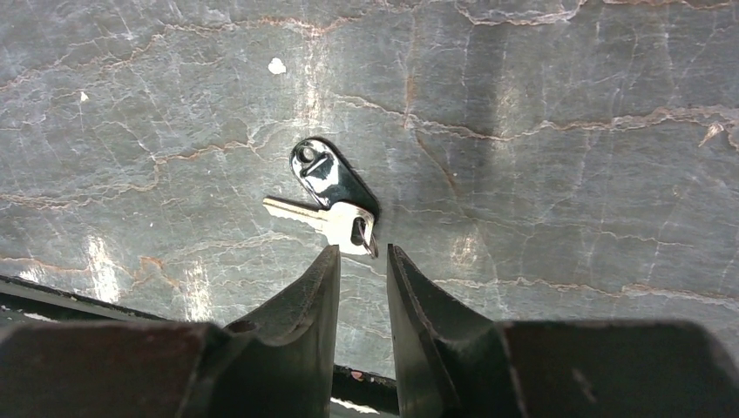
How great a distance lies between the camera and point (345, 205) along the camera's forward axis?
161 millimetres

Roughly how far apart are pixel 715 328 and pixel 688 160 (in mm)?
76

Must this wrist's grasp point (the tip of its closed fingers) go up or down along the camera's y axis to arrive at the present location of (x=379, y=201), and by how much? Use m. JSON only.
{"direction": "up", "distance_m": 0.021}

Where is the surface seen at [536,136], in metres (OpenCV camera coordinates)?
(0.063, -0.027, 0.139)

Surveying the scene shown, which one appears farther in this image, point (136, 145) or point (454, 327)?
point (136, 145)

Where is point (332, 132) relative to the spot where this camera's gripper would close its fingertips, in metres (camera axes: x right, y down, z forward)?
(-0.013, -0.049, 0.005)

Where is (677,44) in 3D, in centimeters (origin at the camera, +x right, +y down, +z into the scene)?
(10.0, -5.3, 12.0)

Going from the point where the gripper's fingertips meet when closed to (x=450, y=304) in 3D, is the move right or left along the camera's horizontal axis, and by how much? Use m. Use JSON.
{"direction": "right", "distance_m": 0.022}

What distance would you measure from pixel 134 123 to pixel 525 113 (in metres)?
0.169

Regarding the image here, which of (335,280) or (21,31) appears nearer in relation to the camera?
(335,280)

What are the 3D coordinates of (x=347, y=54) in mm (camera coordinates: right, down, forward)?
(-8, -59, 141)

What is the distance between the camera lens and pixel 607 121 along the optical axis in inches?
5.20

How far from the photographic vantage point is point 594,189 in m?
0.142

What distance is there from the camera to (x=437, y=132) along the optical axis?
0.146 m

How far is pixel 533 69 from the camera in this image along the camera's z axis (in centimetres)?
13.1

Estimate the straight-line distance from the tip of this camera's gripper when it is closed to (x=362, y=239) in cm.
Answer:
1.8

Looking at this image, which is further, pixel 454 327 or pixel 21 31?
pixel 21 31

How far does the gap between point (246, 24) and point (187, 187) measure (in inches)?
3.19

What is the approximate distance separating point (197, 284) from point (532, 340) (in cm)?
20.4

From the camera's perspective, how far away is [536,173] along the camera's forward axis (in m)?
0.144

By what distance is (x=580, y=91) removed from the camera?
0.427 ft

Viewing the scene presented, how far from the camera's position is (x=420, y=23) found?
5.20 inches

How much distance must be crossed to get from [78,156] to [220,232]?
0.265 ft

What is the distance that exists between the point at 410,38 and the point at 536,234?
0.301 ft

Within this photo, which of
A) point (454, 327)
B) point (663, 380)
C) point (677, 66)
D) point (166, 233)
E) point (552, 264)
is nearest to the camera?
point (663, 380)

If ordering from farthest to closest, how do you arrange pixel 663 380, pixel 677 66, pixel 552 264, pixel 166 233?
pixel 166 233
pixel 552 264
pixel 677 66
pixel 663 380

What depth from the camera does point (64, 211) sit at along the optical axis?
0.204 m
